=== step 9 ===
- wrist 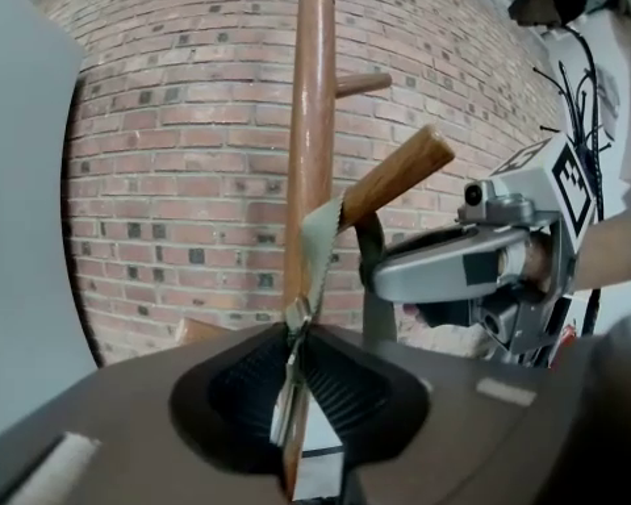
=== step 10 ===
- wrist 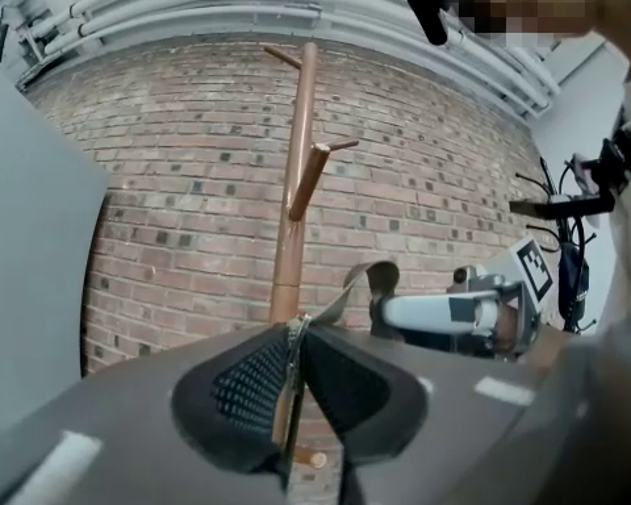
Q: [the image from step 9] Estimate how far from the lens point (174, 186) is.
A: 389 millimetres
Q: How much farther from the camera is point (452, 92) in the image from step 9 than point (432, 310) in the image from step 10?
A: 332 millimetres
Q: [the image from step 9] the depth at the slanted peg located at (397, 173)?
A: 87 millimetres
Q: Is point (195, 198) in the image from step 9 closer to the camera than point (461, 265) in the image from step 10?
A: Yes
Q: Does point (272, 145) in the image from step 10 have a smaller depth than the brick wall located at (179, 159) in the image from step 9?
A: No
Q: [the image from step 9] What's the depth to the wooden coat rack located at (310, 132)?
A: 115 millimetres
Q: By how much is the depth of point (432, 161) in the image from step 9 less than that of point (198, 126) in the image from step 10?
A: 497 millimetres
